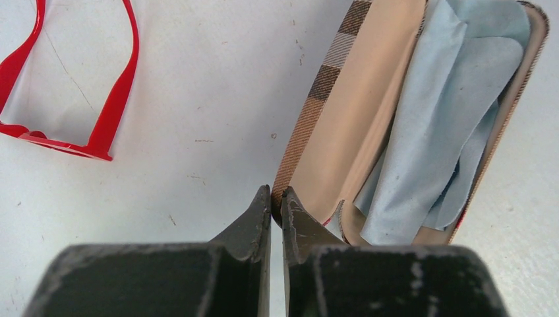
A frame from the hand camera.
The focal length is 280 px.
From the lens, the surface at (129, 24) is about 25 cm away.
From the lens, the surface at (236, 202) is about 21 cm away.
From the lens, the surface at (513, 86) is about 15 cm away.
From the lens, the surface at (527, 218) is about 16 cm away.
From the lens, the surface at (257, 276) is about 5 cm away.
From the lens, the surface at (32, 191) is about 27 cm away.
